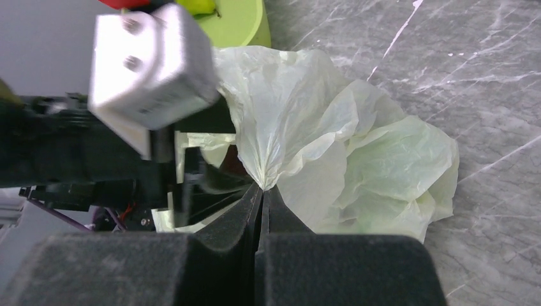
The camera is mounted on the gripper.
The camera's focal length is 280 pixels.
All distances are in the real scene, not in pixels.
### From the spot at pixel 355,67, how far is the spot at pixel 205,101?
The vector from the spot at pixel 355,67 to the spot at pixel 205,101 has a length of 297 mm.

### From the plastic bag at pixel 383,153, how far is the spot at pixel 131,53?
The vector from the plastic bag at pixel 383,153 to the spot at pixel 131,53 has a length of 221 mm.

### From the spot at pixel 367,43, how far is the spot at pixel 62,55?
The vector from the spot at pixel 367,43 to the spot at pixel 62,55 has a length of 593 mm.

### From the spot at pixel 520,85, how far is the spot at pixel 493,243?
The vector from the spot at pixel 520,85 to the spot at pixel 493,243 has a length of 163 mm.

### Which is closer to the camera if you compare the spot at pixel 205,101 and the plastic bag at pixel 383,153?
The nearer to the camera, of the spot at pixel 205,101 and the plastic bag at pixel 383,153, is the spot at pixel 205,101.

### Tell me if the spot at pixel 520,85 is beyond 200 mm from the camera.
Yep.

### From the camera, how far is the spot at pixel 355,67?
The depth of the spot at pixel 355,67 is 370 mm.

